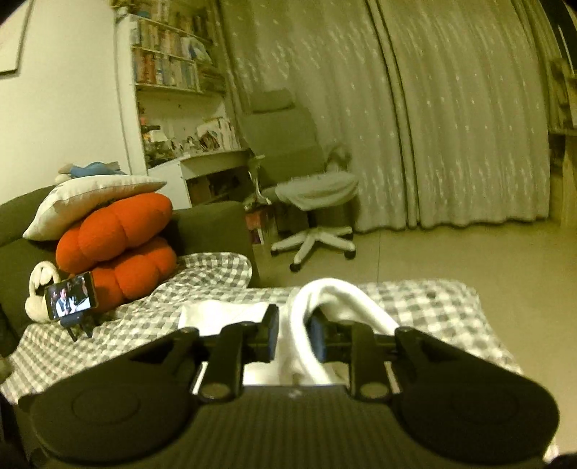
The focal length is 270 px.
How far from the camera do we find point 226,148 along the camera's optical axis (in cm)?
195.0

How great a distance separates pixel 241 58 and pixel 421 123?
1.456m

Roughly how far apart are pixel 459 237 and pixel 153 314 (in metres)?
1.733

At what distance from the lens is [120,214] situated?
55.0 cm

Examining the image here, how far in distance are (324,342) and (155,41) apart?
79.72 inches

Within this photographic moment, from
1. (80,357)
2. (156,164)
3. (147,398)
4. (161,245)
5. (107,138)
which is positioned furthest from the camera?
(156,164)

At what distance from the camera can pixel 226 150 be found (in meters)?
1.506

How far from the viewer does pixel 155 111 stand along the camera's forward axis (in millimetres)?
1446

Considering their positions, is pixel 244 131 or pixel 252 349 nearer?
pixel 252 349

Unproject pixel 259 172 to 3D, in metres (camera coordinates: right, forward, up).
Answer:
(-0.221, 1.629, 0.476)

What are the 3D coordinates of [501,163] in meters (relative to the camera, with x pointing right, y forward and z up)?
(1.434, 1.385, 0.587)

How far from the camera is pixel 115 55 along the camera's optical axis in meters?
1.035

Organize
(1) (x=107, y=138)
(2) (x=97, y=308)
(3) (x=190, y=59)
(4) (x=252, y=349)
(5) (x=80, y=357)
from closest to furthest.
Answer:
(4) (x=252, y=349) → (5) (x=80, y=357) → (2) (x=97, y=308) → (1) (x=107, y=138) → (3) (x=190, y=59)

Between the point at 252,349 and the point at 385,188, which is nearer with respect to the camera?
the point at 252,349

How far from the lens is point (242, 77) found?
179.6 centimetres

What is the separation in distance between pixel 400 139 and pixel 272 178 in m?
0.905

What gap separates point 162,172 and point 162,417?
4.784 feet

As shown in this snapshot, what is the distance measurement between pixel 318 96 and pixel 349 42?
49.1cm

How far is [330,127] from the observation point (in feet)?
5.733

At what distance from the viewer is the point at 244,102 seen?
1.873 metres

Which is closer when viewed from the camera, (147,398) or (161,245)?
(147,398)

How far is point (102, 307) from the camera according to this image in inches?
19.56

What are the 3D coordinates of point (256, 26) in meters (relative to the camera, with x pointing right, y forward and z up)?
(-0.303, 1.571, 1.761)
